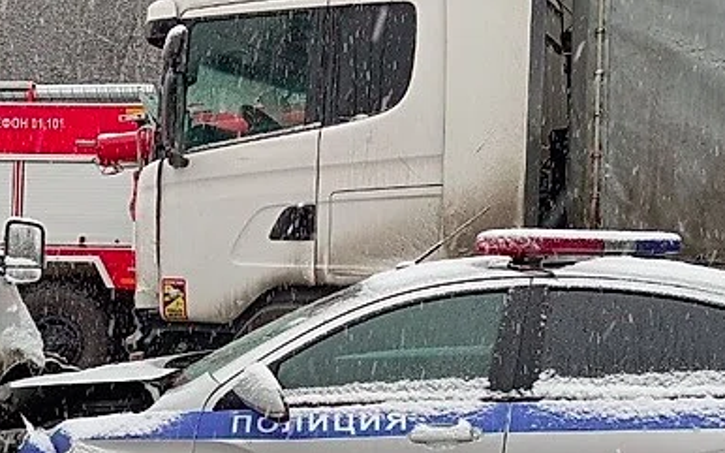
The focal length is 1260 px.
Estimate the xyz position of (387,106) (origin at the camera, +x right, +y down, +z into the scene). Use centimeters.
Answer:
(14, -66, 703)

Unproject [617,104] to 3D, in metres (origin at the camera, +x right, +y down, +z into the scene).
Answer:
(1.29, -0.62, 6.56)

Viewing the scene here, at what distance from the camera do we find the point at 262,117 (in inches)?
287

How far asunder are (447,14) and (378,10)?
39 centimetres

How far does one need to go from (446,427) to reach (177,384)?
45.3 inches

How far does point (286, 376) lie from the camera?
475 centimetres

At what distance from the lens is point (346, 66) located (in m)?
7.13

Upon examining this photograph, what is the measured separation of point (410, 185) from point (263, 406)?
262cm

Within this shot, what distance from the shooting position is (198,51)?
7.52 meters

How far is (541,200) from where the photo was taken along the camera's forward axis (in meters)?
7.04

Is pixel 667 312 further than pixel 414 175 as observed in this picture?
No

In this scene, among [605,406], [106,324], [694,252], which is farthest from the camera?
[106,324]

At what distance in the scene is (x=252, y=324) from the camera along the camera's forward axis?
7.16 m

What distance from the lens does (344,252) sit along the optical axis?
7.02 metres

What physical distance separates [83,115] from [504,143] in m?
6.64

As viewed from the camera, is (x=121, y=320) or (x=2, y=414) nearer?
(x=2, y=414)

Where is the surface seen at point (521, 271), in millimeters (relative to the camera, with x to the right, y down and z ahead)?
(597, 171, 4821)

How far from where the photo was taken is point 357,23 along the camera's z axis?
23.4ft

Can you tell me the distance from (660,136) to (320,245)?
1.89 metres

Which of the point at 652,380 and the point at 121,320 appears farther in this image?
the point at 121,320

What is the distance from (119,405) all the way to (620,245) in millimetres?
2117

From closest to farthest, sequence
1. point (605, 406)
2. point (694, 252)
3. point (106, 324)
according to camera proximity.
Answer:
point (605, 406)
point (694, 252)
point (106, 324)

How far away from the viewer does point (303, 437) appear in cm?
458
